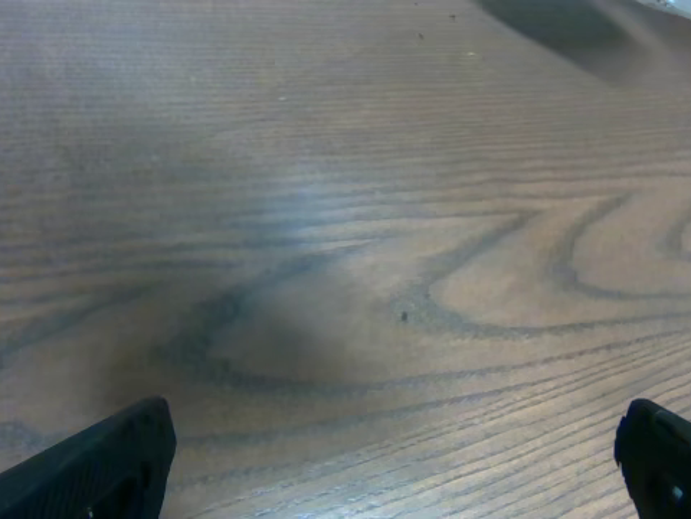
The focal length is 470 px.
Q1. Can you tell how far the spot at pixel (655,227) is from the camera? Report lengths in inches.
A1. 11.7

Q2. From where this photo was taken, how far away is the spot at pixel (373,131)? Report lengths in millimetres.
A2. 277

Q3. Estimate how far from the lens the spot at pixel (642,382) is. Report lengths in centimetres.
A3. 25.0

